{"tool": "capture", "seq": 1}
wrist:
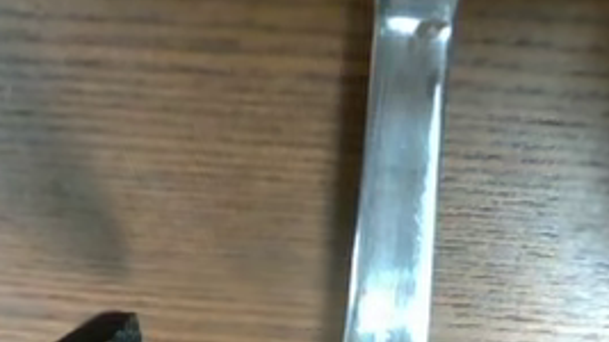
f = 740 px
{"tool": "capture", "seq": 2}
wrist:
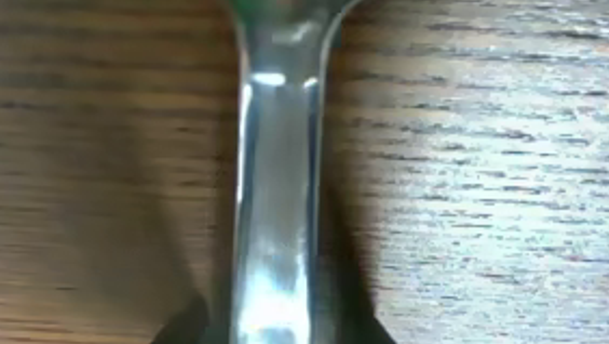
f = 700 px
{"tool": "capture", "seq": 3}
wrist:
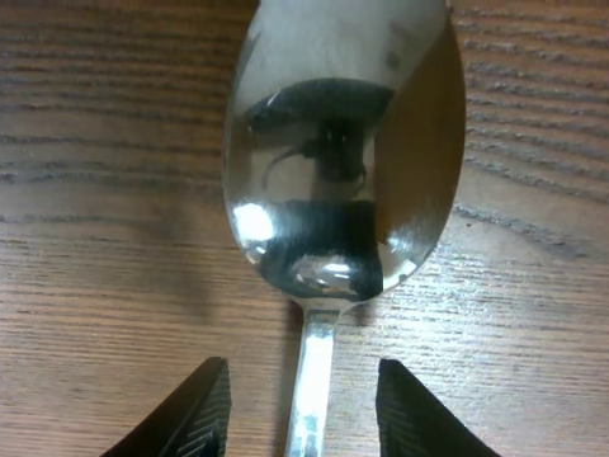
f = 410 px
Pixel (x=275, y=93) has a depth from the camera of 7.1 centimetres.
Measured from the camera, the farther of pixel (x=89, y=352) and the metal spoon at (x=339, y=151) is pixel (x=89, y=352).
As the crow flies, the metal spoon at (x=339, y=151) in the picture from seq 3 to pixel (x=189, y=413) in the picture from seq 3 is 5.1 centimetres.
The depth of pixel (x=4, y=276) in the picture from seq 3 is 10.0 centimetres.
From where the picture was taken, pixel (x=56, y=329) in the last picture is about 10.8 centimetres away.
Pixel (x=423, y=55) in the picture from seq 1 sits 7.7 centimetres from the camera.
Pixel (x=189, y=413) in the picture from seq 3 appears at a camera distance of 6.6 centimetres.
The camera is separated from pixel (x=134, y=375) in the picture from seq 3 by 11.6 centimetres.
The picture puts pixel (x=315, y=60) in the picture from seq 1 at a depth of 8.5 centimetres.
